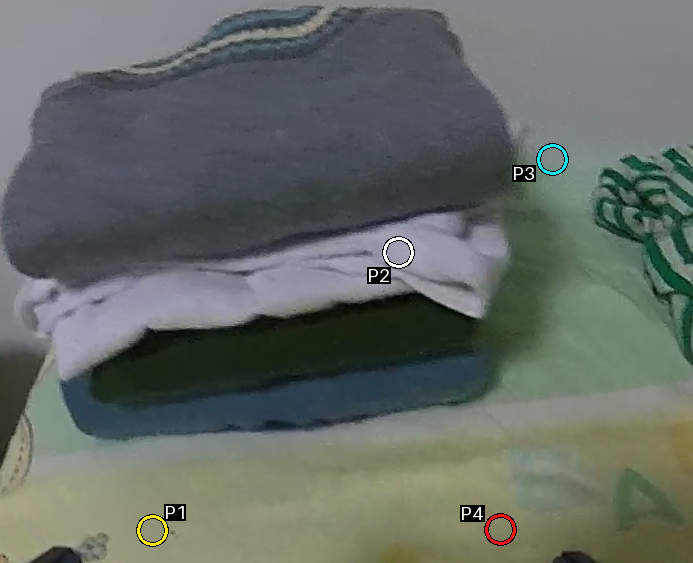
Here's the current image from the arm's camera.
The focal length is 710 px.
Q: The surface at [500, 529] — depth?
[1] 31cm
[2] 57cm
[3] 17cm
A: 1
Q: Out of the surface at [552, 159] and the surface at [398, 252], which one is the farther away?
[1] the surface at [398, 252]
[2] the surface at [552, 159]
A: 2
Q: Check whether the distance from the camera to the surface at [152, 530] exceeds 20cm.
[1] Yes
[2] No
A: 1
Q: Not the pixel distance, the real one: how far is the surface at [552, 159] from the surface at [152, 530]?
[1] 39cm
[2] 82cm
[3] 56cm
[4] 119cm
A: 1
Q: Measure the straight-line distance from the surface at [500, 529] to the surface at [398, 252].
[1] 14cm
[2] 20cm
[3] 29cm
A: 1
